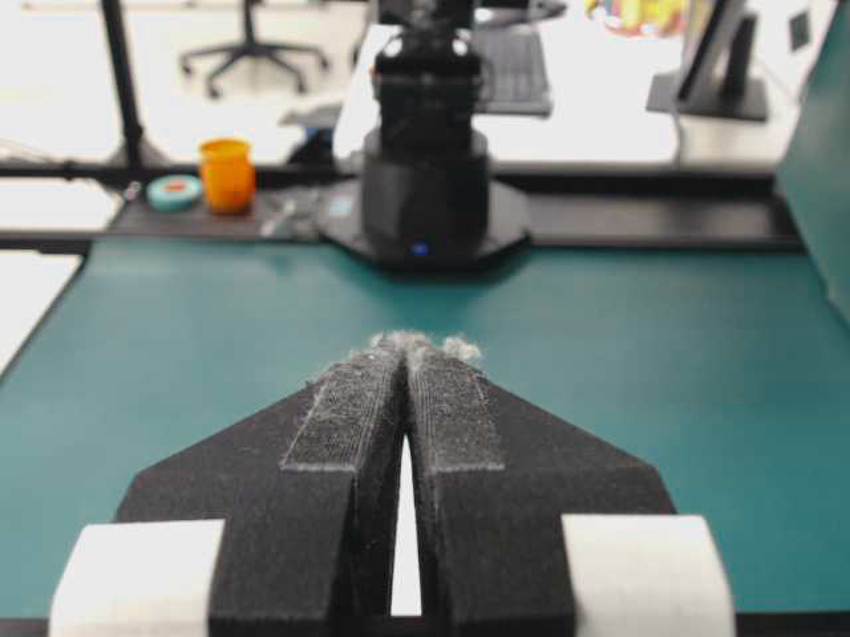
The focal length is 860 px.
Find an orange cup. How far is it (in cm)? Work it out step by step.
Pixel: (226, 165)
Endpoints: (227, 138), (227, 214)
Span in pixels = 214 − 138 = 76 px
Actual span ≈ 8.4 cm
Distance from the camera = focal length × actual span ÷ span in pixels = 860 × 8.4 ÷ 76 = 95.1 cm
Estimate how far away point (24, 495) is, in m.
0.53
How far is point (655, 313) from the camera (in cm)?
75.9
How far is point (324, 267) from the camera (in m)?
0.81
